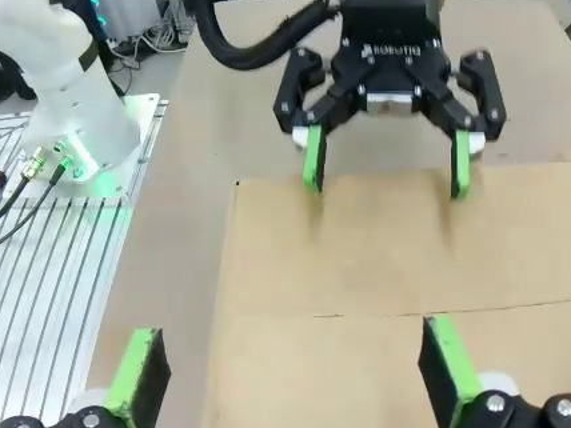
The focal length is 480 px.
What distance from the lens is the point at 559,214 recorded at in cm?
31.6

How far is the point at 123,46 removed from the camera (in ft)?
7.189

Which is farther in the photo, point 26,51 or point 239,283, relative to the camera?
point 26,51

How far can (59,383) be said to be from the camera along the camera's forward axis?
0.535m

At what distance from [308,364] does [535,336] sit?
144 millimetres

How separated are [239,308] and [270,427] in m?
0.081

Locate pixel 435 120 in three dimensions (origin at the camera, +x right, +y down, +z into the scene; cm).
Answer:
(10.1, -6.2, 30.9)

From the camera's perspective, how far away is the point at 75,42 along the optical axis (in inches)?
22.82

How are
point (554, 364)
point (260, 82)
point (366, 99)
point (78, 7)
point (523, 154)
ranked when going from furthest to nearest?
point (78, 7) > point (260, 82) > point (523, 154) > point (366, 99) > point (554, 364)

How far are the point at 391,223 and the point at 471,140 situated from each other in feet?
0.272

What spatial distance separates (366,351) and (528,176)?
0.187 metres

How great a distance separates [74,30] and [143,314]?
400 mm

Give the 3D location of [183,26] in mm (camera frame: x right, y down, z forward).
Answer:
(-475, -879, 2104)

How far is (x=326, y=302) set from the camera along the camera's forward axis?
30.3 cm

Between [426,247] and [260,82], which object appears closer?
[426,247]

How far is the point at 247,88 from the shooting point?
59.9 cm

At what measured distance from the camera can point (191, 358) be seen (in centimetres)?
40.1

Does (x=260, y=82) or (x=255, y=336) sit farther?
(x=260, y=82)

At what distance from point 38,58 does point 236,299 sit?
45.9 cm

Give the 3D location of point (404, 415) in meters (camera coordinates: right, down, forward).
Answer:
(0.069, 0.116, 0.255)

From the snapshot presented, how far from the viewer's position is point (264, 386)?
273 mm

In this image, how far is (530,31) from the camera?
0.603 meters

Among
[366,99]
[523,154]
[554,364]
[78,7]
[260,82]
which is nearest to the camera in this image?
[554,364]
